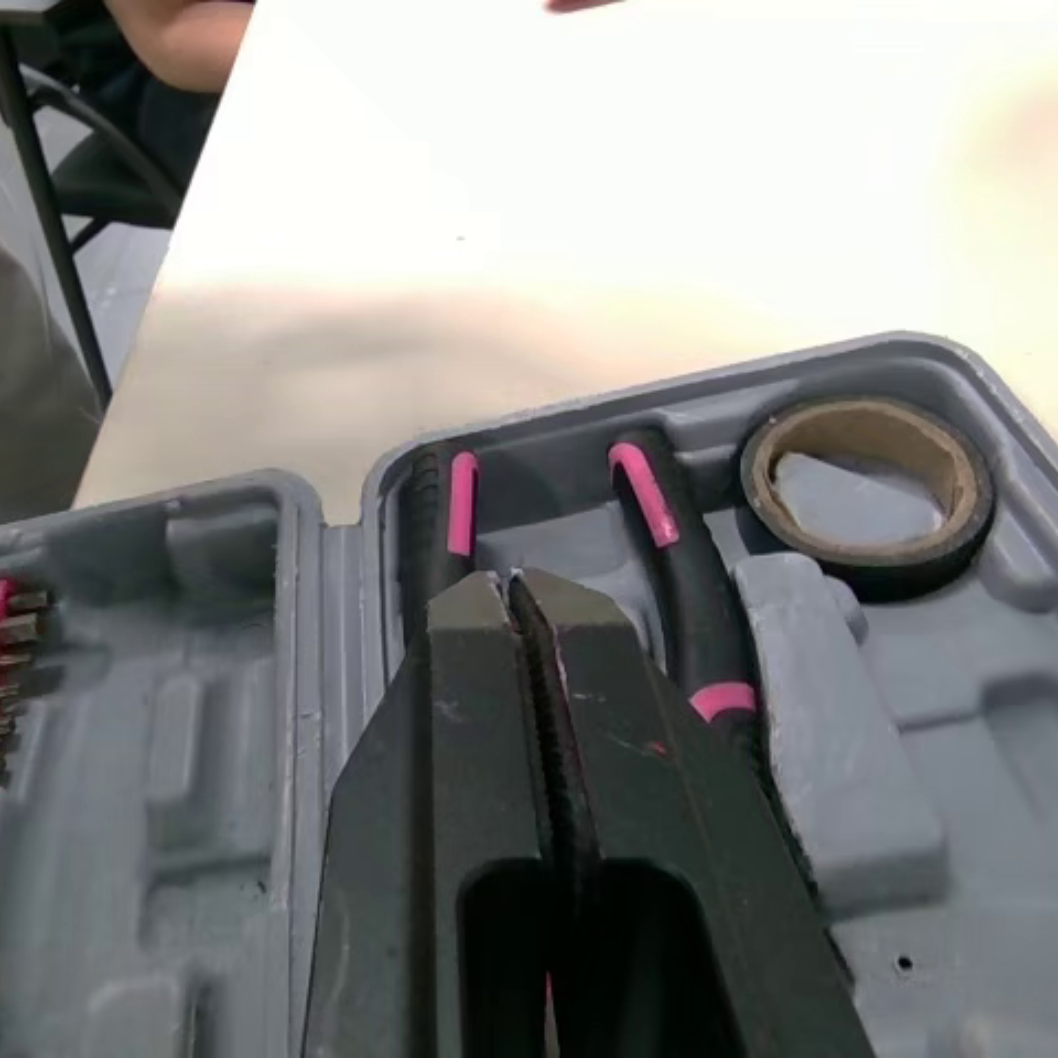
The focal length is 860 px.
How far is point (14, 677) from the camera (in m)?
0.180
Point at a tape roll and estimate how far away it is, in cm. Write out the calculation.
Pixel: (862, 428)
Endpoints: (772, 417), (970, 557)
Apparent span = √((970 - 772)² + (557 - 417)²) = 242 px
Physical span ≈ 4.3 cm
Distance from the camera = focal length × physical span / apparent span = 860 × 4.3 / 242 = 15.3 cm
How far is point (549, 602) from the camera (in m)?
0.082
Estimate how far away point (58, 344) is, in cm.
73.3
